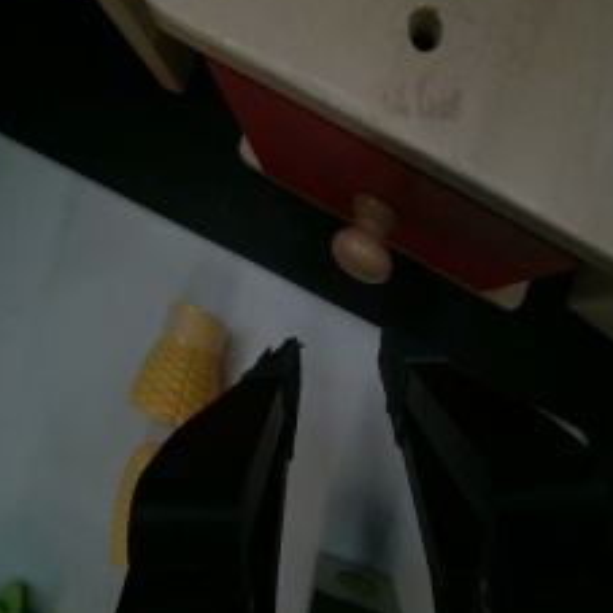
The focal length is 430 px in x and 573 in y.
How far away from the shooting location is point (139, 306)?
0.221 m

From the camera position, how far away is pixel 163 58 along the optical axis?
0.211 meters

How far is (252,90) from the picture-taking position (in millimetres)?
142

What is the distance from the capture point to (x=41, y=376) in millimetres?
221

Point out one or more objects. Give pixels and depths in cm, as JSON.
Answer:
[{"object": "red drawer", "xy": [379, 179], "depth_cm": 15.1}, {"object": "round wooden knob handle", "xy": [365, 238], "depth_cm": 17.0}, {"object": "pale wooden cabinet", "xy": [460, 55], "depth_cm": 11.8}]

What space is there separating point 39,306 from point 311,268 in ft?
0.472

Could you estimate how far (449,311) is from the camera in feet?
0.721

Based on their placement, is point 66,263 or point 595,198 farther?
point 66,263

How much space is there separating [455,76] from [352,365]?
12.1 cm

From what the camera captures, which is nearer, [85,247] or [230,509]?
[230,509]

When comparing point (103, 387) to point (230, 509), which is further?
point (103, 387)

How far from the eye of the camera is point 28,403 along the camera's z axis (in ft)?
0.722

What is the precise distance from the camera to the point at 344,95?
121mm

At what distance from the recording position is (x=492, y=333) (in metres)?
0.217

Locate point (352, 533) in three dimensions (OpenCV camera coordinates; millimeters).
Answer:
(23, 85, 210)

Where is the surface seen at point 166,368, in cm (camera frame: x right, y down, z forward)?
(-6.2, 2.1, 19.0)

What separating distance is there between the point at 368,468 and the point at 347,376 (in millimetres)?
36
